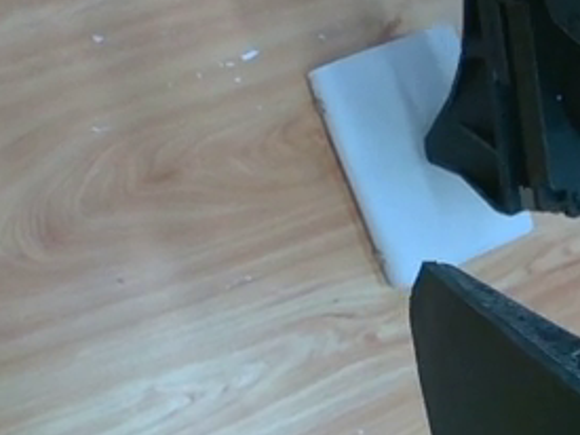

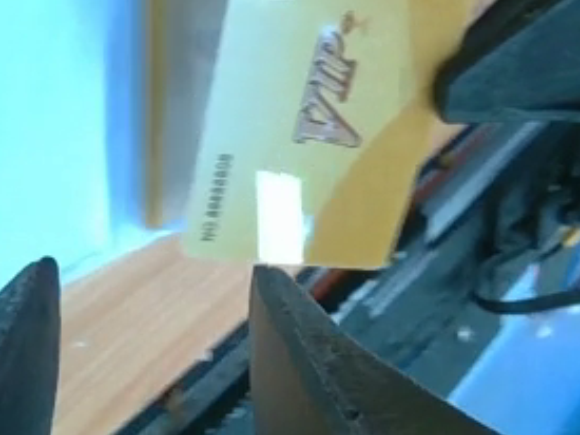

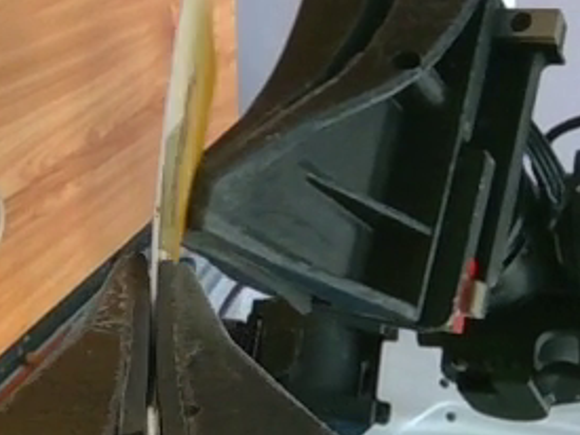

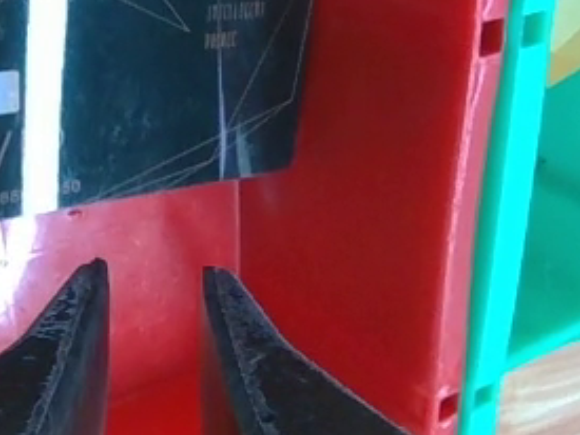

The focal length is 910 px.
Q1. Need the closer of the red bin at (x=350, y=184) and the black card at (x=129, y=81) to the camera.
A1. the black card

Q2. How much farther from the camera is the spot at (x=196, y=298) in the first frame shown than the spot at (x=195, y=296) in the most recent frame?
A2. 4.8 inches

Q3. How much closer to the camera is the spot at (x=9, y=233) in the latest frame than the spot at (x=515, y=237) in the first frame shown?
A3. 9.1 inches

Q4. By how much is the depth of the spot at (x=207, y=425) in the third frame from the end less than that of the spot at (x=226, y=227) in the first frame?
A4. 3.0 inches

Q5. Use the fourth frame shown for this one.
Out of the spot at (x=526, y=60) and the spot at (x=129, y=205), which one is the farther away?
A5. the spot at (x=129, y=205)

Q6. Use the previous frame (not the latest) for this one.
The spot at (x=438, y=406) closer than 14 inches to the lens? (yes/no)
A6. no

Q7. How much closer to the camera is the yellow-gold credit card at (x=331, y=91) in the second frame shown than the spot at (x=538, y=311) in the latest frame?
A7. 4.2 inches

